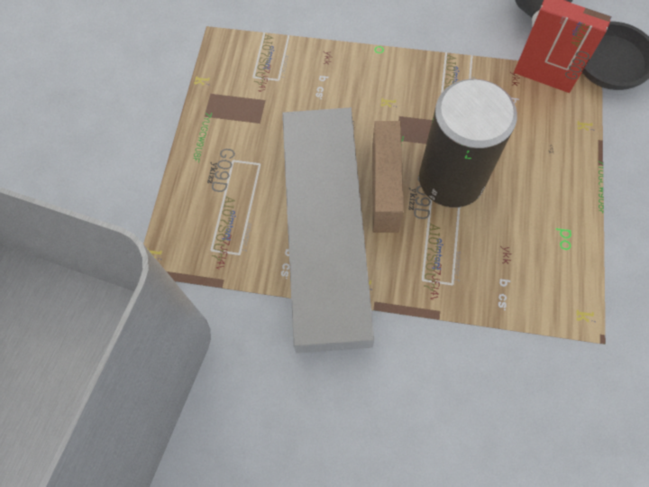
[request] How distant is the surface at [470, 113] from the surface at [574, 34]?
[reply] 17cm
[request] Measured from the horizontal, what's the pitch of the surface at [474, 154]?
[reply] 90°
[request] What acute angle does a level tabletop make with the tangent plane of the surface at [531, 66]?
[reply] 90°
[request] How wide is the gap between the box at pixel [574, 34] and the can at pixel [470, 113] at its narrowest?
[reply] 12cm
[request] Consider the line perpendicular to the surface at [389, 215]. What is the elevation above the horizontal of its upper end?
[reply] 1°
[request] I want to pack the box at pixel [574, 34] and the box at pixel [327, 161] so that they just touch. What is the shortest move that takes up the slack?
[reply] 19cm
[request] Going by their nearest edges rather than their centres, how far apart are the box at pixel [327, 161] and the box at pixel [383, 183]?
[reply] 1cm
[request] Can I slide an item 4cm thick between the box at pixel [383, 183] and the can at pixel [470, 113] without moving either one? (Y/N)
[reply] N
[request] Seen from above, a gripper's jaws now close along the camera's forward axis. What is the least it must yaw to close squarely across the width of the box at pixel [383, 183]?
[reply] 89°
